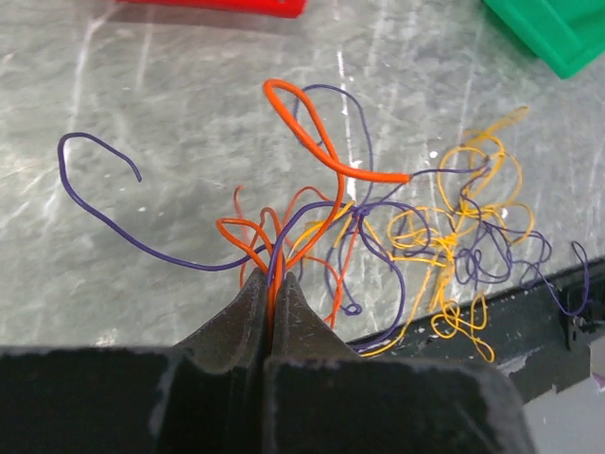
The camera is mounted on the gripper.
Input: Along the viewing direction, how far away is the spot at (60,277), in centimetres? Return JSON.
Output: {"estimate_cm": 21.6}
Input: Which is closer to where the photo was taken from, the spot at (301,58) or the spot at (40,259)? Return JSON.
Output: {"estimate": "spot at (40,259)"}
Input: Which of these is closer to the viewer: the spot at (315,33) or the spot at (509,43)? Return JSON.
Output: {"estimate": "spot at (315,33)"}
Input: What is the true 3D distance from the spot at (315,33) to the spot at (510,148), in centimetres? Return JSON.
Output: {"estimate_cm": 22.6}
